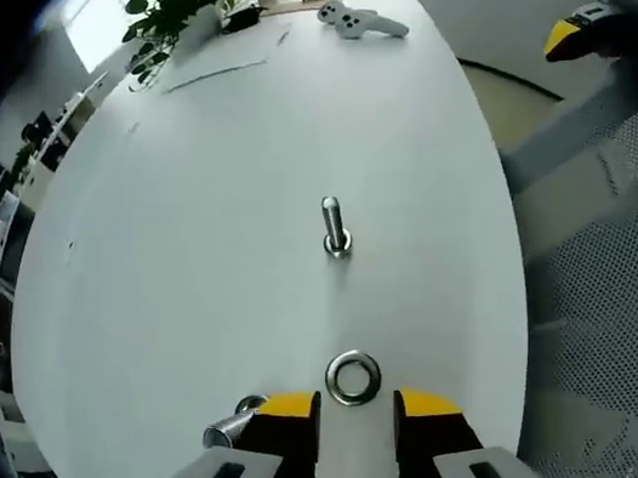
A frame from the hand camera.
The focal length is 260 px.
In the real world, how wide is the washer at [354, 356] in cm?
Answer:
3.7 centimeters
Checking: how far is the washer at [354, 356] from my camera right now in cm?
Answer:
16.7 centimeters
